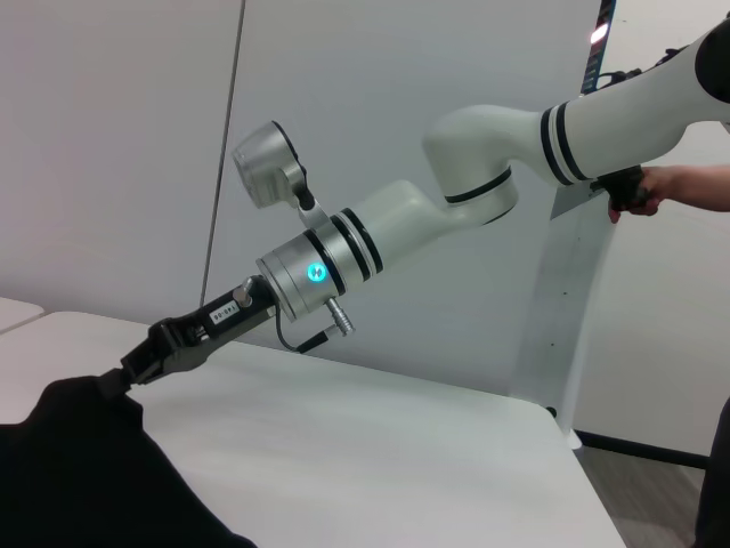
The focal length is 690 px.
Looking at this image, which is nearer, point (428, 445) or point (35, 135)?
point (428, 445)

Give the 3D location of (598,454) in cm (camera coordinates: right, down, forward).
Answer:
(79.1, 58.4, 230.1)

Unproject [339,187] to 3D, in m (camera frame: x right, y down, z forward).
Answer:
(-0.020, -0.097, 0.755)

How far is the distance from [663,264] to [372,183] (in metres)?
1.710

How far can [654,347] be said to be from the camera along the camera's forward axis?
224.6 cm

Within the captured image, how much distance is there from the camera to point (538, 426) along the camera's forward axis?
68.6cm

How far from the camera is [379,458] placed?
55.5 cm

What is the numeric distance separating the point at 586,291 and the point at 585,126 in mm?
1710

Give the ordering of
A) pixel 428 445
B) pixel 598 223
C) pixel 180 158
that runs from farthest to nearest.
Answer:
pixel 598 223
pixel 180 158
pixel 428 445

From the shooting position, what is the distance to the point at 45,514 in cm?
38.5

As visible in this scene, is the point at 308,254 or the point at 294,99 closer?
the point at 308,254

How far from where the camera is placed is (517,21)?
711 mm

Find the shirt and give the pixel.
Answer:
(80, 457)

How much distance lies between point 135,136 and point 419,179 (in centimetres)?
30.9

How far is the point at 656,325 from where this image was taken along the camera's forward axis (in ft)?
7.309

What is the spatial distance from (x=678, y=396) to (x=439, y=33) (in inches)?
76.72

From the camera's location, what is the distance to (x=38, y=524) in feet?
1.240

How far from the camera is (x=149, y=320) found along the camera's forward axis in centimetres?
79.5
